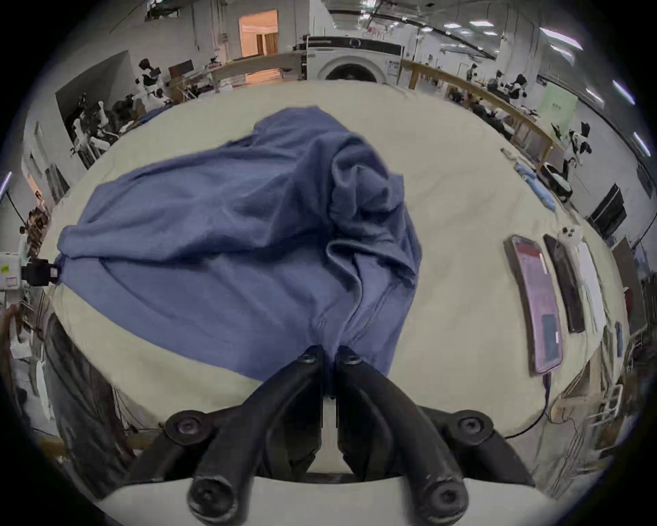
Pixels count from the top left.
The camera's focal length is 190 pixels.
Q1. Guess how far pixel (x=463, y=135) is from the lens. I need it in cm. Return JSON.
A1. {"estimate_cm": 33.1}

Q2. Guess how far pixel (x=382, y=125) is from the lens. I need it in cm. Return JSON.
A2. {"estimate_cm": 29.1}

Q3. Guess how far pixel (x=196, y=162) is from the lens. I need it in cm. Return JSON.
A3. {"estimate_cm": 20.2}

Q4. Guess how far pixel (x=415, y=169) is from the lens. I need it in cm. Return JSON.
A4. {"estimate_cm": 22.1}

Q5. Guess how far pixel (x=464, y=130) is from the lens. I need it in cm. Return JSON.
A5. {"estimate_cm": 35.8}

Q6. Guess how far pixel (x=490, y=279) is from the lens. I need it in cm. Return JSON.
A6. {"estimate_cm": 14.7}

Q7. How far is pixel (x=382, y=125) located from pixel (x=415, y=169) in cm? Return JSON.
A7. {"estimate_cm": 14.7}

